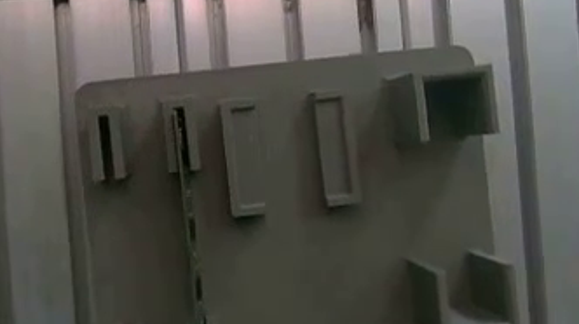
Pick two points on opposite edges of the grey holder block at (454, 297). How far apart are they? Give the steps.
Actual size ≈ 4.7 cm
Edge pixels: (414, 304), (514, 289)
Apparent size = sqrt((514 - 414)^2 + (304 - 289)^2) = 101 px
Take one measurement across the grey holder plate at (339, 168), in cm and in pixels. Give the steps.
Actual size ≈ 20.7 cm
Edge pixels: (90, 296), (493, 254)
Apparent size = sqrt((493 - 90)^2 + (296 - 254)^2) = 405 px
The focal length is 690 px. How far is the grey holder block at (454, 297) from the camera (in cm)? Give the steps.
Distance = focal length * actual size / apparent size = 690 * 4.7 / 101 = 32.1 cm
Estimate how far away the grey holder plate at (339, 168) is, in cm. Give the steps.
Distance = focal length * actual size / apparent size = 690 * 20.7 / 405 = 35.3 cm
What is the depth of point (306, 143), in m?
0.352
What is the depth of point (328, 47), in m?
0.363
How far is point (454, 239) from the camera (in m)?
0.355
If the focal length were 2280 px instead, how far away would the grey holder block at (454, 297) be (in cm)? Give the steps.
Distance = focal length * actual size / apparent size = 2280 * 4.7 / 101 = 106.1 cm
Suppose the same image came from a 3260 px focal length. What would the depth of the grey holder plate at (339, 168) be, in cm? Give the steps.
Distance = focal length * actual size / apparent size = 3260 * 20.7 / 405 = 166.6 cm
